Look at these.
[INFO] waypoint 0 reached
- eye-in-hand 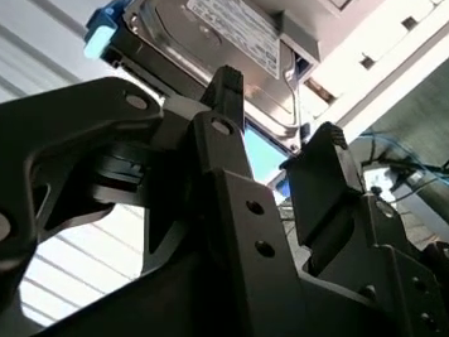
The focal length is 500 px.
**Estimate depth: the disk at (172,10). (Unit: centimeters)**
23.3 cm

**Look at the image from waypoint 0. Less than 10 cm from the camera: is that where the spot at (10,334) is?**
yes

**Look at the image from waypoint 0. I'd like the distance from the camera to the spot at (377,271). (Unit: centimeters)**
9.6 cm

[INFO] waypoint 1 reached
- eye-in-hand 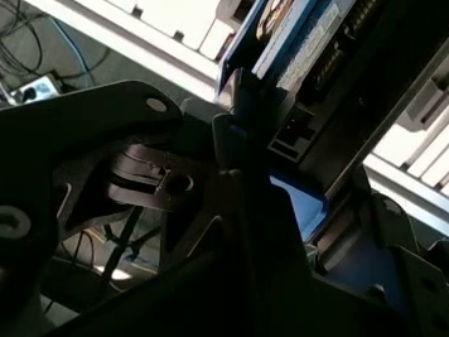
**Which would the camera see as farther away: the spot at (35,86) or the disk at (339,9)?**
the spot at (35,86)

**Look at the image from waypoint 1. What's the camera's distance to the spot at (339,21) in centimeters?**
11.9 cm

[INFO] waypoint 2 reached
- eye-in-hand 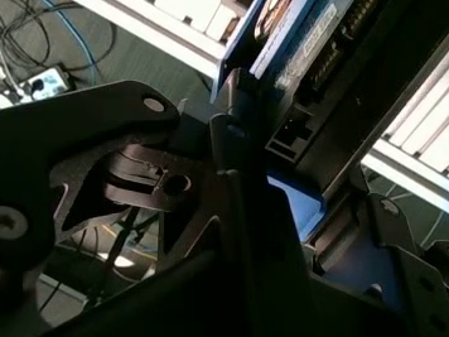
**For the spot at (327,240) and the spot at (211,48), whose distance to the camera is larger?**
the spot at (211,48)

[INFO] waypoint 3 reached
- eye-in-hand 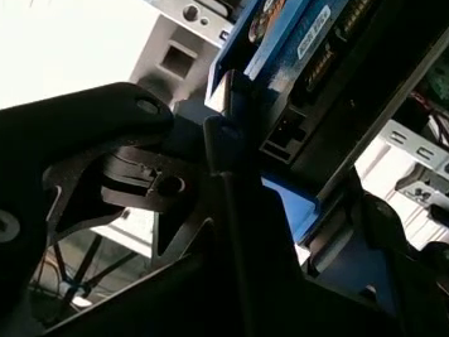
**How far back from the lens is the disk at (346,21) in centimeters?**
11.2 cm

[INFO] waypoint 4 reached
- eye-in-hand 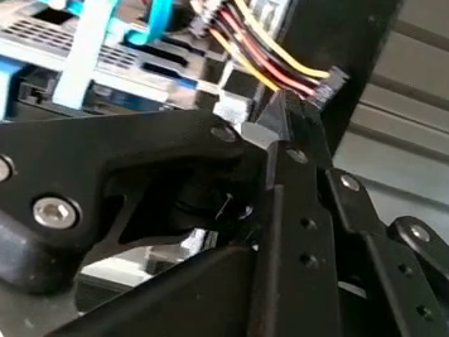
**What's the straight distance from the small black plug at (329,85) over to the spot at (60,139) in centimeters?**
9.9 cm

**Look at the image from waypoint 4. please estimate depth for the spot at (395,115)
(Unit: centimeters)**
36.8 cm

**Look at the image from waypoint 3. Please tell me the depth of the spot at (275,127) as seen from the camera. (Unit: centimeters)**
12.3 cm

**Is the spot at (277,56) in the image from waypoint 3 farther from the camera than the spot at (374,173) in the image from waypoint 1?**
no

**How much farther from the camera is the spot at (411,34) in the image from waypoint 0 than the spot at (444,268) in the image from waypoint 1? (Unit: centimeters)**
23.0 cm

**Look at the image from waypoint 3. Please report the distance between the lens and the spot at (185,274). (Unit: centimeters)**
8.1 cm

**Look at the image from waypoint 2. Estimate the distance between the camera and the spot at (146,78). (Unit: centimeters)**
145.4 cm

